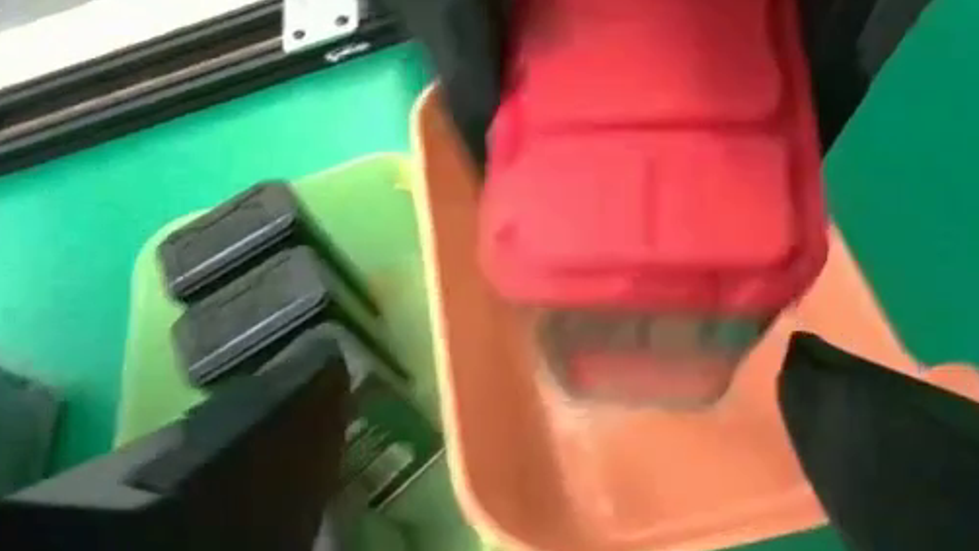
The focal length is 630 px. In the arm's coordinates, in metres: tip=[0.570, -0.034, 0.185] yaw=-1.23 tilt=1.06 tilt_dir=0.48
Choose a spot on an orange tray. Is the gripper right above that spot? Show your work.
Orange tray: pixel (602, 487)
Going straight down, the gripper lands at: (564, 369)
Offset right in the picture ≈ -0.012 m (as if seen from straight overhead; perspective puts the point's pixel right of the landing spot)
Offset up in the picture ≈ 0.033 m (as if seen from straight overhead; perspective puts the point's pixel below the landing spot)
Picture right, in the arm's axes = (cos(yaw), sin(yaw)) = (cos(-1.23), sin(-1.23)) = (0.334, -0.942)
Picture up, in the arm's axes = (-sin(yaw), cos(yaw)) = (0.942, 0.334)
Move = offset right × picture right + offset up × picture up = -0.012 × (0.334, -0.942) + 0.033 × (0.942, 0.334) = (0.027, 0.022) m
Goal = tip + move = (0.570, -0.034) + (0.027, 0.022) = (0.597, -0.012) m
Distance to move = √(0.027² + 0.022²) = 0.035 m
Lined up (within 0.02 m)? 0.035 ≥ 0.02, so no
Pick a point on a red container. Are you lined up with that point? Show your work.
Red container: pixel (652, 240)
Going straight down, the gripper lands at: (564, 369)
Offset right in the picture ≈ 0.017 m
Offset up in the picture ≈ 0.001 m
Picture right, in the arm's axes = (cos(yaw), sin(yaw)) = (cos(-1.23), sin(-1.23)) = (0.334, -0.942)
Picture up, in the arm's axes = (-sin(yaw), cos(yaw)) = (0.942, 0.334)
Move = offset right × picture right + offset up × picture up = 0.017 × (0.334, -0.942) + 0.001 × (0.942, 0.334) = (0.007, -0.016) m
Goal = tip + move = (0.570, -0.034) + (0.007, -0.016) = (0.577, -0.050) m
Distance to move = √(0.007² + (-0.016)²) = 0.017 m
Lined up (within 0.02 m)? 0.017 < 0.02, so yes
